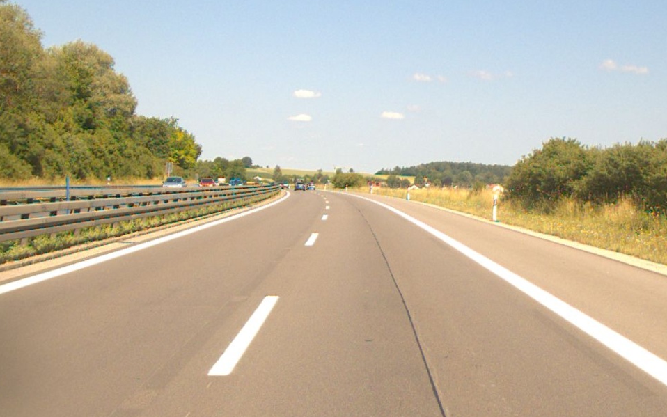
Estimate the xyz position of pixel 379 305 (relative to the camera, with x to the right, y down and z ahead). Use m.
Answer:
(0.58, 1.14, 13.92)

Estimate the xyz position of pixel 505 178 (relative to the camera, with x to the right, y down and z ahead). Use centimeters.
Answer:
(1031, -172, 6686)

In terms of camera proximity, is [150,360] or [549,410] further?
[150,360]

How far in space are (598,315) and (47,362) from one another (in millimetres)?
6530

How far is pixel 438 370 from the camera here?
925cm

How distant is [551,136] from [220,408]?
157 feet

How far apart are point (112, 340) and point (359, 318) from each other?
2.98 meters

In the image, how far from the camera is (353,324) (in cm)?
1204

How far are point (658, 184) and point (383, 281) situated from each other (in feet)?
71.3

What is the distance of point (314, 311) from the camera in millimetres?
13153

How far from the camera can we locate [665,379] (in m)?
8.81

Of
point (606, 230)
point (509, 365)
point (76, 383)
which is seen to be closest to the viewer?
point (76, 383)

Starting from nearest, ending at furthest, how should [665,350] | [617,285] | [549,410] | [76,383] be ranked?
[549,410] → [76,383] → [665,350] → [617,285]

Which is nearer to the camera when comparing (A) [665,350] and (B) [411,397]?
(B) [411,397]

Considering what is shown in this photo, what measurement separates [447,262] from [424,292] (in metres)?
5.88

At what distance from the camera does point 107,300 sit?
14.1 meters

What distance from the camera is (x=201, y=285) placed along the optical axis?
16.2 m

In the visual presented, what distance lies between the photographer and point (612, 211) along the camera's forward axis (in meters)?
37.8

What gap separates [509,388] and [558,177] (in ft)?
135

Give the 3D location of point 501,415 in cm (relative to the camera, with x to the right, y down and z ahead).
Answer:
(112, 131, 746)

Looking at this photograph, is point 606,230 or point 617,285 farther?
point 606,230

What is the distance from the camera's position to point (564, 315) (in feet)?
42.6

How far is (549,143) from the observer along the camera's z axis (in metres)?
53.9
